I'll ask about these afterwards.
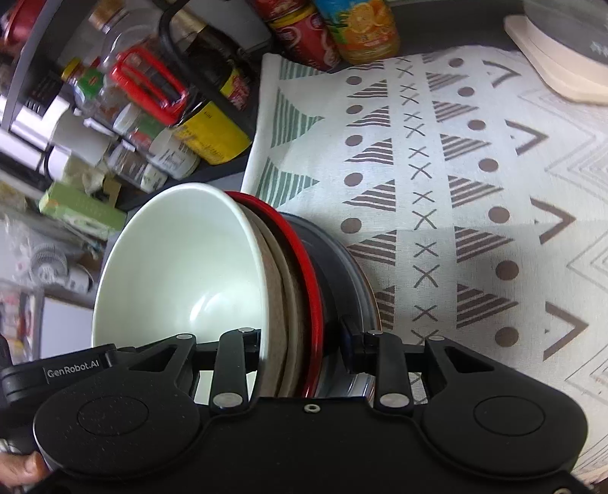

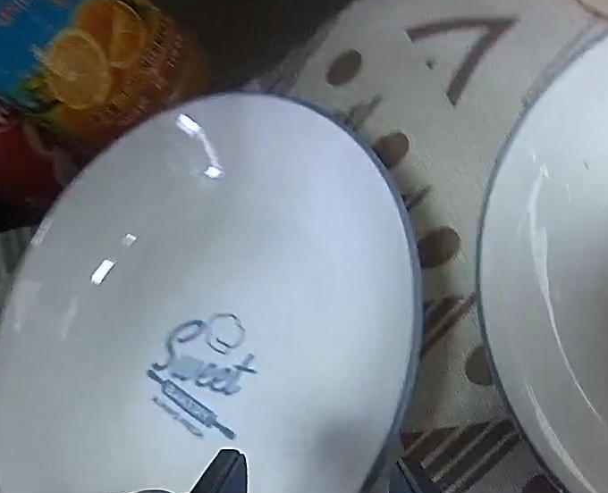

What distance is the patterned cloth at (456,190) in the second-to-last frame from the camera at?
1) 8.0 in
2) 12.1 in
1) 8.0 in
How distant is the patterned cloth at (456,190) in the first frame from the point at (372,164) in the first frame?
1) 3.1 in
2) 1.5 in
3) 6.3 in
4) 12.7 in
1) 3.1 in
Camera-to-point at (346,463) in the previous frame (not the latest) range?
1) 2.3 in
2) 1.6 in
2) 1.6 in
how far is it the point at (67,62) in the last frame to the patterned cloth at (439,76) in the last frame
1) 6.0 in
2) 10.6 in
1) 6.0 in
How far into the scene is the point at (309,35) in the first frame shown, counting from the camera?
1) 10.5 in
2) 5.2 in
1) 10.5 in
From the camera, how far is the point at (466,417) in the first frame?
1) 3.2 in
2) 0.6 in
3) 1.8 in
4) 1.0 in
3) 1.8 in
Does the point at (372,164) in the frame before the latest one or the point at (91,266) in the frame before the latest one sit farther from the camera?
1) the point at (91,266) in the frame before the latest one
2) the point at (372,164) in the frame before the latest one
1) the point at (91,266) in the frame before the latest one
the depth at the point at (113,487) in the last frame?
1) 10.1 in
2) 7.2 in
1) 10.1 in
